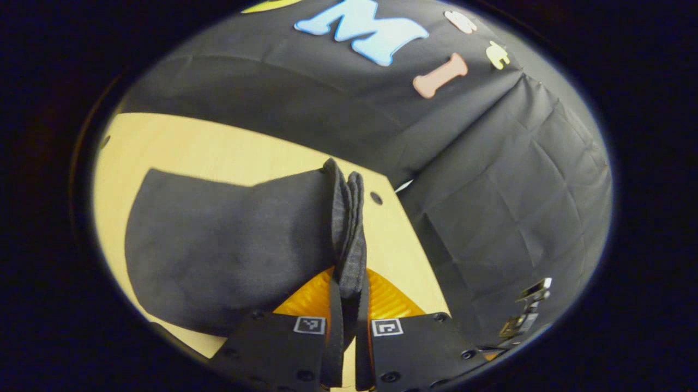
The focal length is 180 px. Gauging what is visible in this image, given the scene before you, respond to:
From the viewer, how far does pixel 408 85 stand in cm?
48.8

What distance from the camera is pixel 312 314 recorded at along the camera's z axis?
0.07 m

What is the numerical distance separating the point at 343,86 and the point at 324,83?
72 millimetres

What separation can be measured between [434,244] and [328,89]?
1051 millimetres

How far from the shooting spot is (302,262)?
6.44 inches

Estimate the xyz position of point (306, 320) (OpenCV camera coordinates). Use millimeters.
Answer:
(-20, 64, 61)

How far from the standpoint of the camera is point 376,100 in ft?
1.79

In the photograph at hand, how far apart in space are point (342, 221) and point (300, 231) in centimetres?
6.4

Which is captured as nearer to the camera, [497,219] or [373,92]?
[373,92]

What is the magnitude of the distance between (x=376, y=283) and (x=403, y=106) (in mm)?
710

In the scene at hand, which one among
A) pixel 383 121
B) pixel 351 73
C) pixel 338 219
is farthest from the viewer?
pixel 383 121

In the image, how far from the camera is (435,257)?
3.051ft

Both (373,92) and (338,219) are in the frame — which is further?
(373,92)

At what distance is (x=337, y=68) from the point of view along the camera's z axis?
16.90 inches

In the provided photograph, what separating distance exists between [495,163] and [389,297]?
93.8cm

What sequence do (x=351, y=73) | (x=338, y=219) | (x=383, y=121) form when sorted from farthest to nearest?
1. (x=383, y=121)
2. (x=351, y=73)
3. (x=338, y=219)

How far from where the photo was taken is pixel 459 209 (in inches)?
32.56

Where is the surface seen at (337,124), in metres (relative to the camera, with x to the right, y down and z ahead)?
(-0.044, -0.332, 0.627)

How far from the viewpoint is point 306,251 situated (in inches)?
6.71

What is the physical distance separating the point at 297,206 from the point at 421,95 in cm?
68.2

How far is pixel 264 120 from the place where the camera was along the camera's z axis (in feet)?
1.73

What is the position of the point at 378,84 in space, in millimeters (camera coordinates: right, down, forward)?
(107, -471, 490)

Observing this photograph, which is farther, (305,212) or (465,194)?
(465,194)
